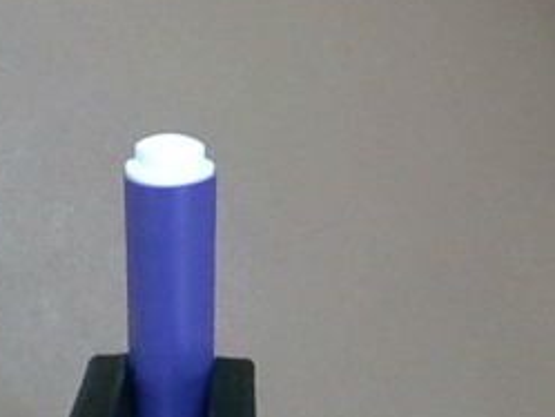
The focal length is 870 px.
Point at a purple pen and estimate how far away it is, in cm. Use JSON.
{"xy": [168, 170], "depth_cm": 13.9}
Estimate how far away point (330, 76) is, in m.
0.359
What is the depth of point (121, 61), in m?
0.342
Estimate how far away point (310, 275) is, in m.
0.318
